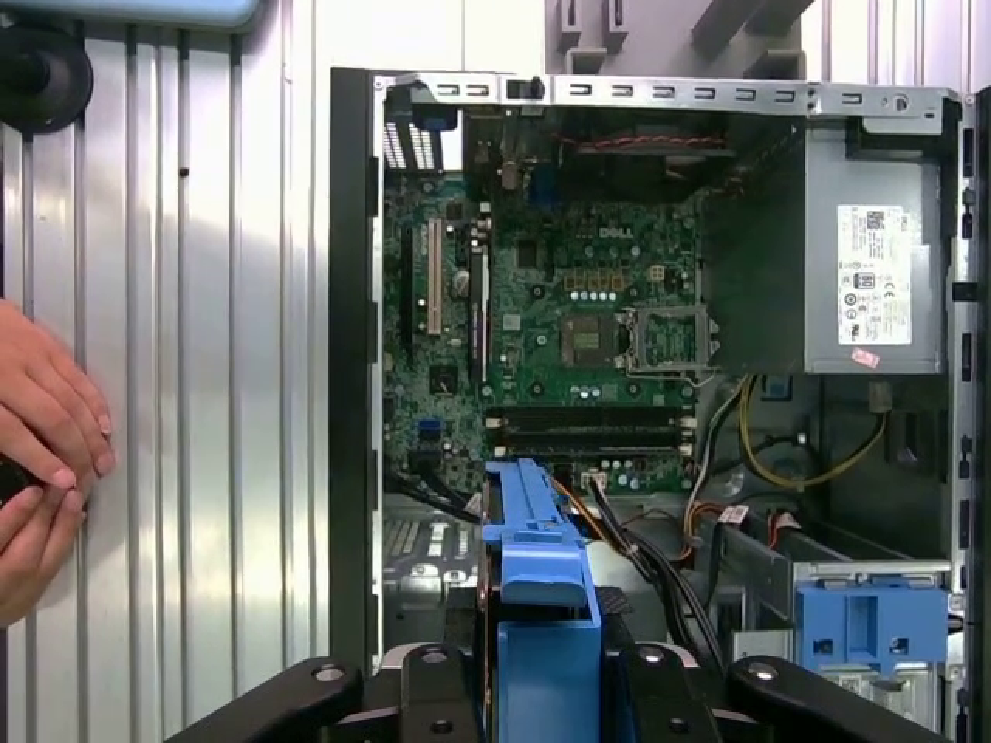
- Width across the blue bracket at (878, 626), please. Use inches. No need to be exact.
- I'd put it at 2 in.
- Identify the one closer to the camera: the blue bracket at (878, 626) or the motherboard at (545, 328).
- I'd say the blue bracket.
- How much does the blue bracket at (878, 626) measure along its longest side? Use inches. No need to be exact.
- It comes to about 3 in.
